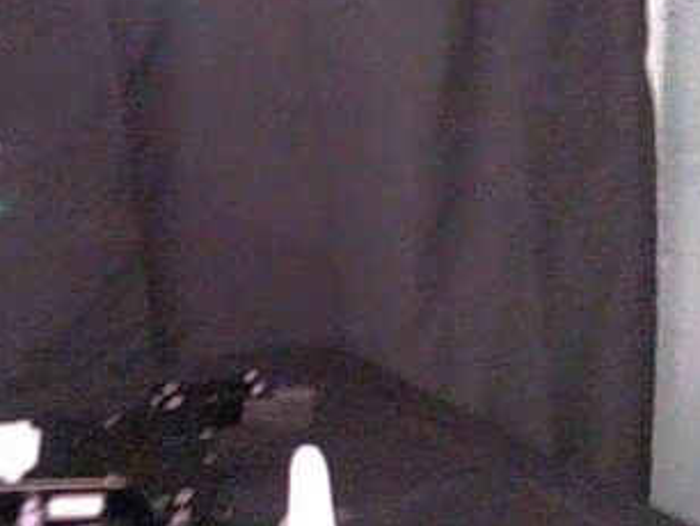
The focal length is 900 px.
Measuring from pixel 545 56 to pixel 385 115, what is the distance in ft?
0.520

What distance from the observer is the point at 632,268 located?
2.926ft

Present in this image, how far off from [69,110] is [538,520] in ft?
1.673

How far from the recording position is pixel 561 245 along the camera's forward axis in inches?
35.95

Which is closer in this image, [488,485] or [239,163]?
[488,485]

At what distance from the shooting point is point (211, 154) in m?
0.836

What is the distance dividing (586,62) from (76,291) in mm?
521

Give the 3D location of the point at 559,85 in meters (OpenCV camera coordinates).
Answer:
(0.195, -0.167, 0.878)

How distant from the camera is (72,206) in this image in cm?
79.6

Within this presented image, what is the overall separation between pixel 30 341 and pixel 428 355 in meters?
0.397

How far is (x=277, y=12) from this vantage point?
82.2 cm

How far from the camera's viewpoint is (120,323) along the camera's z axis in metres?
0.843

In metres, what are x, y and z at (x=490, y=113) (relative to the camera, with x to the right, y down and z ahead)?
(0.133, -0.144, 0.886)

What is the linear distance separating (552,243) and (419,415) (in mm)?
272

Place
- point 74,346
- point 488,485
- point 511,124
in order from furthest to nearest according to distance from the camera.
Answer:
1. point 511,124
2. point 74,346
3. point 488,485

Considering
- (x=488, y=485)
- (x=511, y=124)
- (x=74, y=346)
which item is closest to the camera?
(x=488, y=485)

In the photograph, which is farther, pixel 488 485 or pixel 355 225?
pixel 355 225

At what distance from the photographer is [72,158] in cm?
78.5

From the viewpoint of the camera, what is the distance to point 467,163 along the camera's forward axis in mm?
896

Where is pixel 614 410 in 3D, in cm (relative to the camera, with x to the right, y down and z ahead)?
(26.0, 14.7, 92.6)

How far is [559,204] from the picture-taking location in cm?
90.5

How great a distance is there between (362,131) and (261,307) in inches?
7.82
